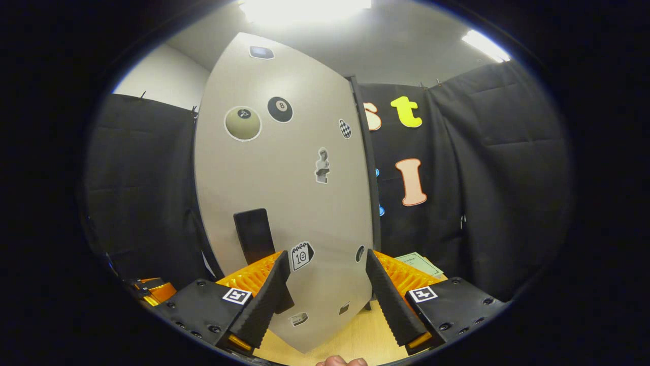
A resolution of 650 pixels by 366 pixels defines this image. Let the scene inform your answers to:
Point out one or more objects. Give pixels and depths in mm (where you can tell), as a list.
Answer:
- black handle (254, 234)
- green paper (419, 262): 612 mm

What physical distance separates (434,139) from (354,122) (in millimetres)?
802

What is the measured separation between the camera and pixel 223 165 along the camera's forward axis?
0.130m

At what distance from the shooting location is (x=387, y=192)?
84.8cm

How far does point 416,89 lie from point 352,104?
987 mm

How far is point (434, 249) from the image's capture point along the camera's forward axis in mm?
792

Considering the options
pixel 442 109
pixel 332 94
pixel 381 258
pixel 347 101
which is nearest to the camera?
pixel 381 258

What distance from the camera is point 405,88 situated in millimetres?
868

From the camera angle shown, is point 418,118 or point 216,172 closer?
point 216,172

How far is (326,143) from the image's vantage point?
0.852ft

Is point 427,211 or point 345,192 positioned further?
point 427,211

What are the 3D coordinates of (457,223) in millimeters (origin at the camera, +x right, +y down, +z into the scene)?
(803, 254, 730)

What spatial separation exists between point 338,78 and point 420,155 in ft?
2.473

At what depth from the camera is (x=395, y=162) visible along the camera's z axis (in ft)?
2.799

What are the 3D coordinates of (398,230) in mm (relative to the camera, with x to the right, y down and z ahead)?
(416, 285, 837)

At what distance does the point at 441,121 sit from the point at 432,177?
44.8 centimetres

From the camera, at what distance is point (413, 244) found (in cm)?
82.6

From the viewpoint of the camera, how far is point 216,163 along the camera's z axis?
124 millimetres
